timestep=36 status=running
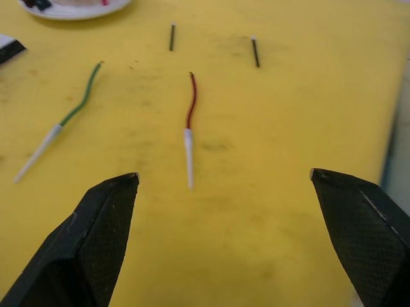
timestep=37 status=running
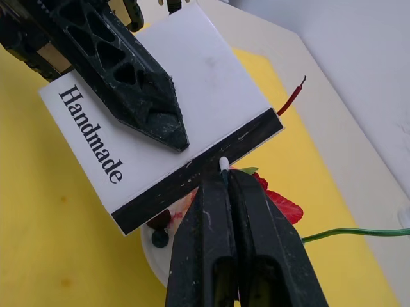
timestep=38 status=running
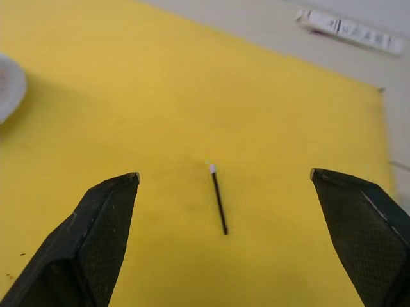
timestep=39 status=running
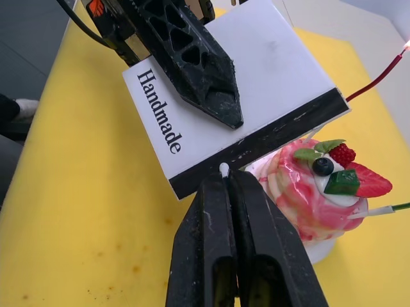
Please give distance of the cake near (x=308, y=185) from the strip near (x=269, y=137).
It comes to 9.6 cm.
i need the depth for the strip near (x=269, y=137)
Somewhere near 10.8 cm.
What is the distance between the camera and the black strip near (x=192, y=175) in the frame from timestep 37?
11.0 cm or so.
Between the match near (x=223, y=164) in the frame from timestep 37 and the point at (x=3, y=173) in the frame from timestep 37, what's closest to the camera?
I'd say the match near (x=223, y=164) in the frame from timestep 37.
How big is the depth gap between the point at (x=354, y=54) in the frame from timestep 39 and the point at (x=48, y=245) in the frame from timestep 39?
I'd say 32.1 cm.
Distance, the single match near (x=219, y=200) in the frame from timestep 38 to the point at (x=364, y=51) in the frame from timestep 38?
I get 42.9 cm.
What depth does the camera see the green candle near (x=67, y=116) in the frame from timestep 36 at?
It's about 17.8 cm away.
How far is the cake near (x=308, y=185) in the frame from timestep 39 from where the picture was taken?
Roughly 18.5 cm from the viewpoint.
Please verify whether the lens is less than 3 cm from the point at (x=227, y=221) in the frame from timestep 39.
No
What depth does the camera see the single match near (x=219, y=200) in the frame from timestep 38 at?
It's 17.3 cm away.
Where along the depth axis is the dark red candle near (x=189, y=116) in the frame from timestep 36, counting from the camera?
18.4 cm from the camera.
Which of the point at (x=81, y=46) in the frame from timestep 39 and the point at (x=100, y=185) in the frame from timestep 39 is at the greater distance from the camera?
The point at (x=81, y=46) in the frame from timestep 39 is further away.
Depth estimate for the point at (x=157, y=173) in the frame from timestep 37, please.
10.8 cm, roughly.
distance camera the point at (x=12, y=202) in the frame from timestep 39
It's about 17.6 cm away.
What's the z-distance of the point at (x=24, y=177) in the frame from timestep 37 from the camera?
It's roughly 18.3 cm from the lens.
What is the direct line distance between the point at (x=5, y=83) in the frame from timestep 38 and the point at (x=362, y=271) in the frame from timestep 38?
My estimate is 23.2 cm.
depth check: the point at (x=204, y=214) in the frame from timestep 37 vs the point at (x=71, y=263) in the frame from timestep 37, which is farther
The point at (x=71, y=263) in the frame from timestep 37 sits farther back.
